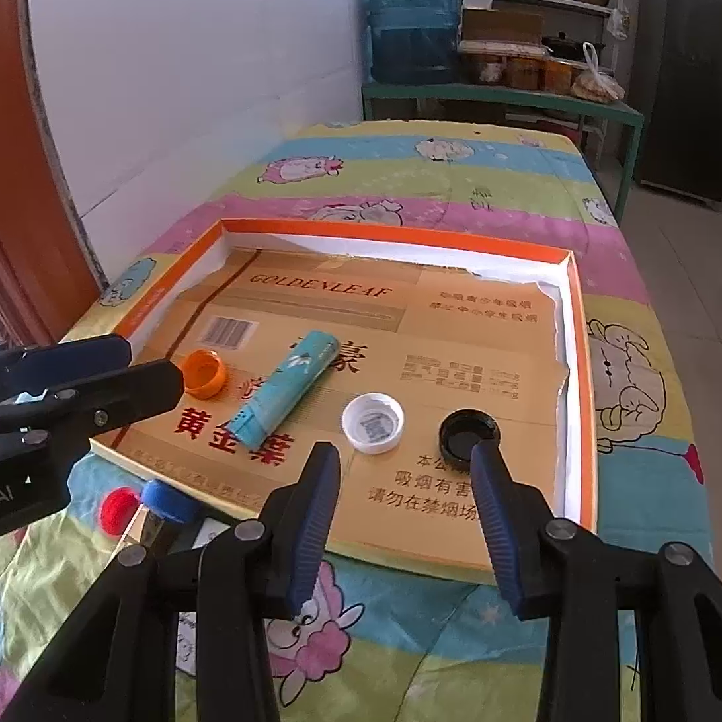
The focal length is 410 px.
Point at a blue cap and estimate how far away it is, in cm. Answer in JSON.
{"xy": [170, 500], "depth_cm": 15.4}
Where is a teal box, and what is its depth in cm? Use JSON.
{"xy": [283, 391], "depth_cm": 21.2}
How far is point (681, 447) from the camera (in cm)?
19.5
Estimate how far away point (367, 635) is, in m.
0.138
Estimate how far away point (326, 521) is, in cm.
9.9
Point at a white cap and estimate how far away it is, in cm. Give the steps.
Location: (373, 422)
Edges: (340, 424), (404, 424)
Size in the image = 404 − 340 = 64 px
Real size ≈ 3.2 cm
Distance = focal length × real size ÷ size in the image = 410 × 3.2 ÷ 64 = 20.5 cm
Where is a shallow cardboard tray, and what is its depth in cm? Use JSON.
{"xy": [582, 361], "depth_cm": 20.9}
